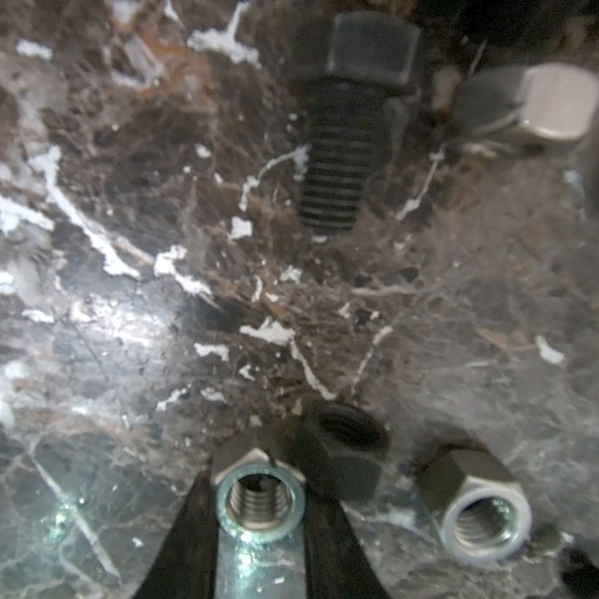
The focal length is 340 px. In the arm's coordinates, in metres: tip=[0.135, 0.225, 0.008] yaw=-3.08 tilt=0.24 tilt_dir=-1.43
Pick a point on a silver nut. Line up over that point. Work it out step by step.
Silver nut: at (259, 505)
Where the gripper would land: (263, 489)
Offset right in the image ≈ -0.001 m
Offset up in the image ≈ 0.001 m
Image right, in the arm's axes = (cos(yaw), sin(yaw)) = (cos(-3.08), sin(-3.08)) = (-0.998, -0.062)
Image up, in the arm's axes = (-sin(yaw), cos(yaw)) = (0.062, -0.998)
Move = offset right × image right + offset up × image up = -0.001 × (-0.998, -0.062) + 0.001 × (0.062, -0.998) = (0.001, -0.001) m
New position = tip + move = (0.135, 0.225) + (0.001, -0.001) = (0.136, 0.224) m
Distance to move = √(0.001² + (-0.001)²) = 0.001 m
Lined up before moving (within 0.02 m)? 0.001 < 0.02, so yes
